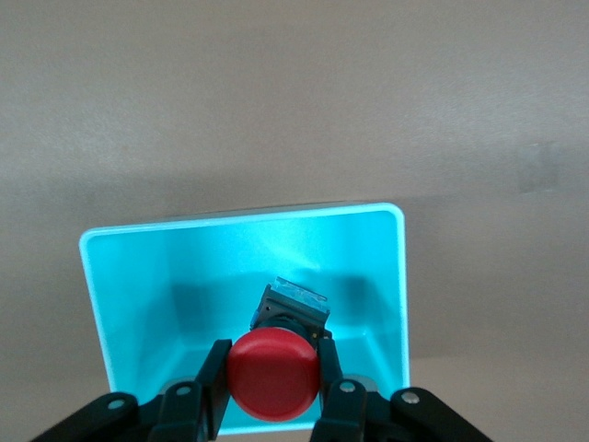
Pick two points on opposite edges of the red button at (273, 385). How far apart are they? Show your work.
Physical span ≈ 4.0 cm
Edges: (273, 327), (273, 421)
Span in pixels = 421 - 327 = 94 px
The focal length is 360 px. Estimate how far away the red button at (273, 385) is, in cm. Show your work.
Depth = focal length × physical span / span in pixels = 360 × 4.0 / 94 = 15.3 cm
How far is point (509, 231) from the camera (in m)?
0.230
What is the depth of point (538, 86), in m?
0.210
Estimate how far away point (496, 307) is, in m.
0.241
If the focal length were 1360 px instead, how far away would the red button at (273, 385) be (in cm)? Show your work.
Depth = focal length × physical span / span in pixels = 1360 × 4.0 / 94 = 57.9 cm
